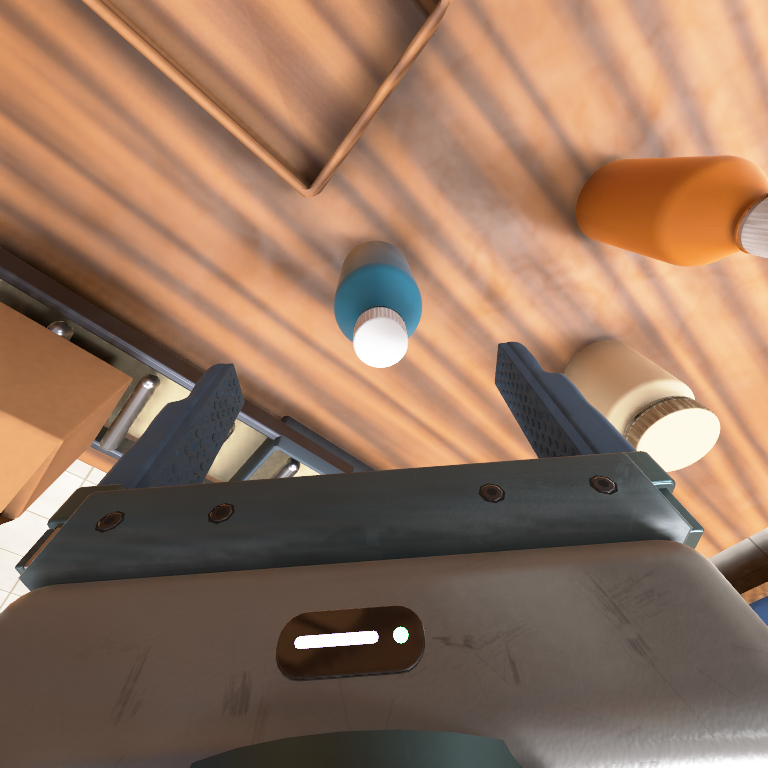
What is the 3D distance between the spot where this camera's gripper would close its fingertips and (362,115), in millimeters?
162

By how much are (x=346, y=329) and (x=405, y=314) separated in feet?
0.124

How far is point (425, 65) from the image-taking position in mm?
245

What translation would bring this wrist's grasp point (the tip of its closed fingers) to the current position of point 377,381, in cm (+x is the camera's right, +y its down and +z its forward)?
(0.1, 0.2, 19.7)

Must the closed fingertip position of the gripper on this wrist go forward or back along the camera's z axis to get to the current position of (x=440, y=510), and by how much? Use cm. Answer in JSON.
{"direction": "back", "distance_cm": 9.6}

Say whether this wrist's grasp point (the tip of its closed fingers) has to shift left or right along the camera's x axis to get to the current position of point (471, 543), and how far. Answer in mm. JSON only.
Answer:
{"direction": "right", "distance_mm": 21}

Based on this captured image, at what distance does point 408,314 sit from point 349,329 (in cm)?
3.6

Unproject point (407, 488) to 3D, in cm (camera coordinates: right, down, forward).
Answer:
(0.5, 2.0, 7.3)

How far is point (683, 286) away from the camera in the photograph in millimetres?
325

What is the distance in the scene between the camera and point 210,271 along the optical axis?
0.304 metres

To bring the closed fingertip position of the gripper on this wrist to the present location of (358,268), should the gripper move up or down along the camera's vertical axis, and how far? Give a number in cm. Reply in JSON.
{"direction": "up", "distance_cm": 6.4}

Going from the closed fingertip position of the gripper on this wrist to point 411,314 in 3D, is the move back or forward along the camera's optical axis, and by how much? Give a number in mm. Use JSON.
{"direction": "forward", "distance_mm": 58}

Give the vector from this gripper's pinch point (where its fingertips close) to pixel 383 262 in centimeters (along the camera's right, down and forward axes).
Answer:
(0.7, -6.8, 6.1)

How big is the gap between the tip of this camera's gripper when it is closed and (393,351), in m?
0.032

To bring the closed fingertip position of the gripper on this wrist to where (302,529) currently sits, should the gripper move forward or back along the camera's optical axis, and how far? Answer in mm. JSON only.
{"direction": "back", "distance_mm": 98}

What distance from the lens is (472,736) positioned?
0.039m

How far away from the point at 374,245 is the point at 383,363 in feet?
0.394

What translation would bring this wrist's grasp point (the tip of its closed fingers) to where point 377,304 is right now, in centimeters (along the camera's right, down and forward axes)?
(0.3, -3.9, 4.2)

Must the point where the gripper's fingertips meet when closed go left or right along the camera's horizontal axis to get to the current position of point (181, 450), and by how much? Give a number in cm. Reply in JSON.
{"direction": "left", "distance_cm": 5.3}

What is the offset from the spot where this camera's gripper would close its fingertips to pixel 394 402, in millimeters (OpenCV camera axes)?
(17, 23, 209)
